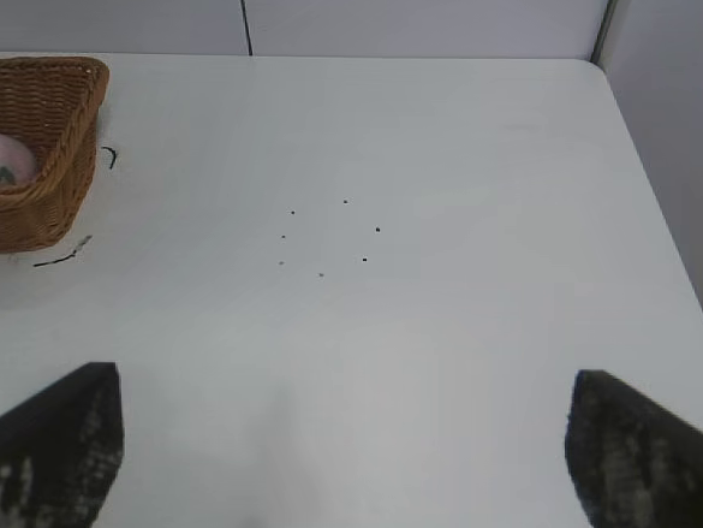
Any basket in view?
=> Yes.
